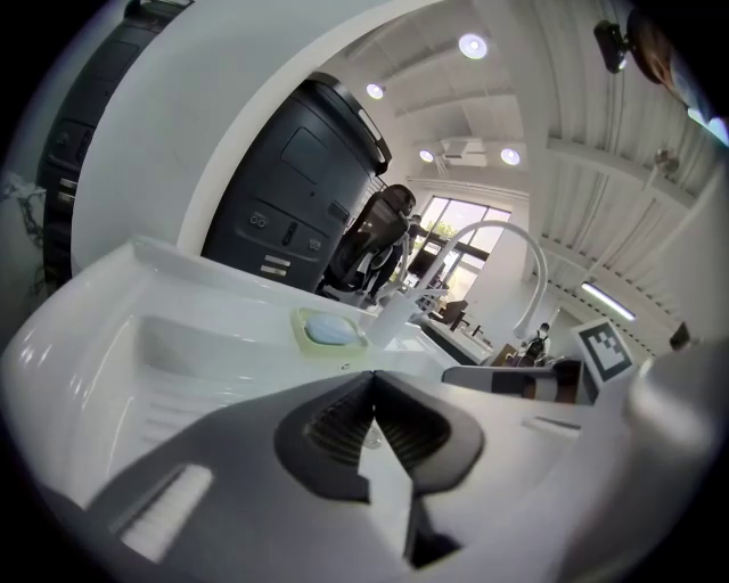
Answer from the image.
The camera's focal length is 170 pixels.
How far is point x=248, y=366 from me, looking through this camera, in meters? around 0.170m
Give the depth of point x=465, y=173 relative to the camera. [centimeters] around 491.2cm
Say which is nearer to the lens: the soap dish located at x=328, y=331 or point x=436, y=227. the soap dish located at x=328, y=331
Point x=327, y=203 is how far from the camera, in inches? around 22.9in
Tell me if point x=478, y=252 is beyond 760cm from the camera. no
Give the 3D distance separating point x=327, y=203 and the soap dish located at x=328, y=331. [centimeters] around 51.5cm
